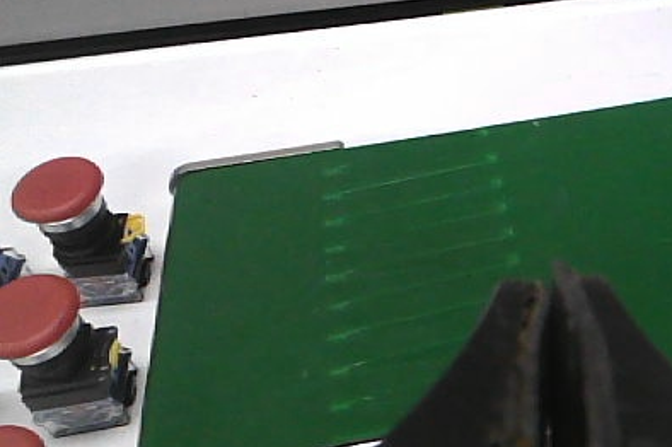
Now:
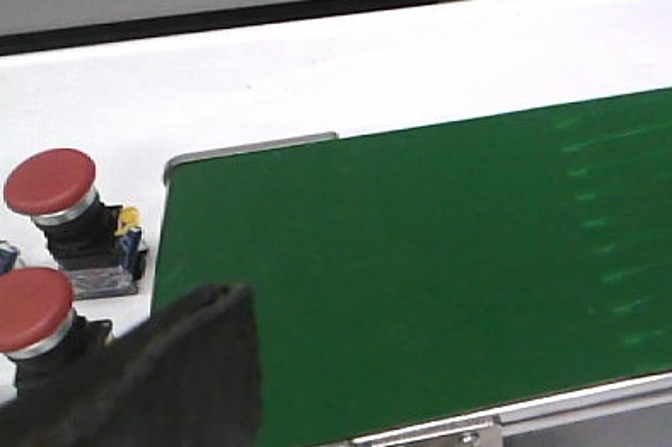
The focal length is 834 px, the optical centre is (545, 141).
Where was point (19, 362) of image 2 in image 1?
[24, 368]
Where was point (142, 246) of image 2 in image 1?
[148, 254]
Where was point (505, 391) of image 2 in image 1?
hidden
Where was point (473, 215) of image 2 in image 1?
[478, 224]
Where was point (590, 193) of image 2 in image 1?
[595, 202]
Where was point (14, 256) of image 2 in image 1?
[21, 264]
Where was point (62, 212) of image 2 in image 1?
[68, 220]
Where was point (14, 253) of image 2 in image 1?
[21, 260]
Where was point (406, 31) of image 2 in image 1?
[412, 42]
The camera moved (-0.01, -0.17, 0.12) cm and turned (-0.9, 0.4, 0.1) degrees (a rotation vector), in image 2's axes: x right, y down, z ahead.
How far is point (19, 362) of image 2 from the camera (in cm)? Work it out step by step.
Same point in image 1: (24, 368)
Lens distortion: small
With the camera's turn undone = (24, 368) rotated by (0.9, -0.4, -0.1) degrees = (18, 356)
Disparity in y = 356 - 362 = -6 px, too small to triangulate
Depth by eye ~ 33.2 cm
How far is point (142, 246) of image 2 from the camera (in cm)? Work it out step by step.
Same point in image 1: (148, 254)
Lens distortion: small
With the camera's turn undone = (148, 254) rotated by (0.9, -0.4, -0.1) degrees = (142, 242)
Disparity in y = 242 - 246 = -4 px, too small to triangulate
Depth by eye ~ 43.3 cm
